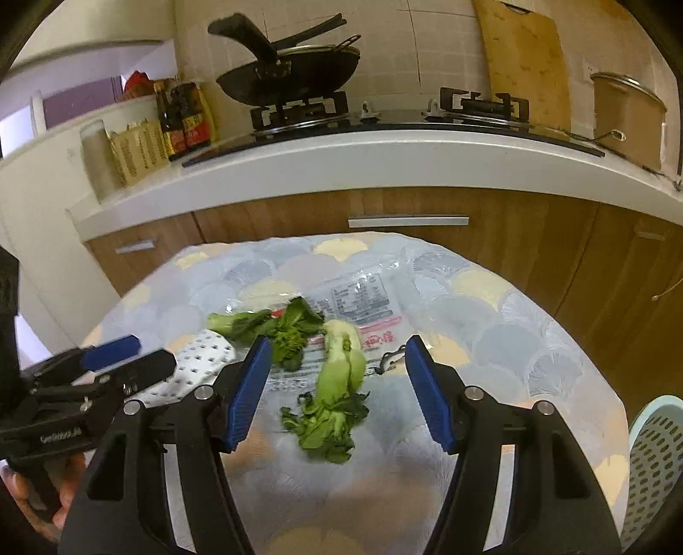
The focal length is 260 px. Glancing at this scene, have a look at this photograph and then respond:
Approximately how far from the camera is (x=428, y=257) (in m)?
0.248

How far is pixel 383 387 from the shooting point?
159mm

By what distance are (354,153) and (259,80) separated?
288 millimetres

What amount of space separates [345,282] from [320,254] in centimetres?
5.3

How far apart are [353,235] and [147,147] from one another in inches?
24.85

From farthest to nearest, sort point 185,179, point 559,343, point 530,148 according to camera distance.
point 185,179 > point 530,148 > point 559,343

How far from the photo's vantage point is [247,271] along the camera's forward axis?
265 millimetres

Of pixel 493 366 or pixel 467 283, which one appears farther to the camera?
pixel 467 283

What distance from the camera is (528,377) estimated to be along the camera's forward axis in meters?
0.139

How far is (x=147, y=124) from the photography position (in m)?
0.468

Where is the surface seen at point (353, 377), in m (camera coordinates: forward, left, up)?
(0.152, -0.008, -0.060)

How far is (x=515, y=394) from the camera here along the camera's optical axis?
0.440ft

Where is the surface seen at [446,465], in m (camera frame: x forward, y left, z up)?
(0.112, -0.060, -0.106)

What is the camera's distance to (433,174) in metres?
0.251

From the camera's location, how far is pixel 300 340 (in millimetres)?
181

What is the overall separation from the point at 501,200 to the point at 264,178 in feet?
0.917

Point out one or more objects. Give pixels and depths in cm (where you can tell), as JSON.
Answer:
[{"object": "pale green bok choy stalk", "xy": [337, 384], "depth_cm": 14.4}, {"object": "light blue perforated basket", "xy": [658, 461]}, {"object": "black wok", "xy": [290, 73], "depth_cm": 34.3}]

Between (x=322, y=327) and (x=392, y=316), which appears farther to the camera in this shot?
(x=392, y=316)
